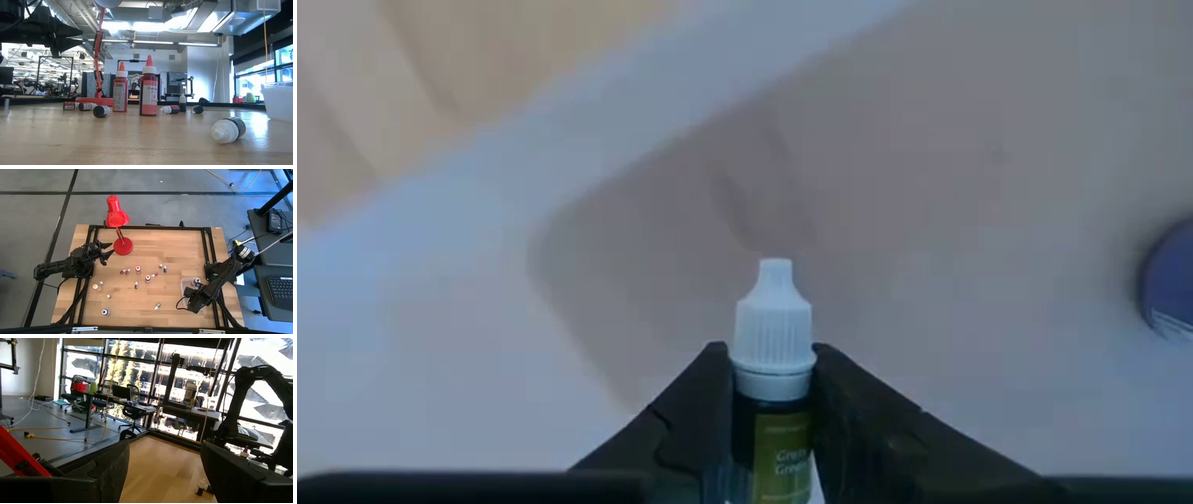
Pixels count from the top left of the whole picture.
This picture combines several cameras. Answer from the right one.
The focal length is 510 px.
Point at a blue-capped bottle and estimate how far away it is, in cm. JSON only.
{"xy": [1190, 298], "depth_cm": 11.0}
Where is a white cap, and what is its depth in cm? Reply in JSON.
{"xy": [772, 328], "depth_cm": 9.2}
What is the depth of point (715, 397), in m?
0.078
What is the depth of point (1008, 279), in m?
0.120
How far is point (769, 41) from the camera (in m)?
0.106
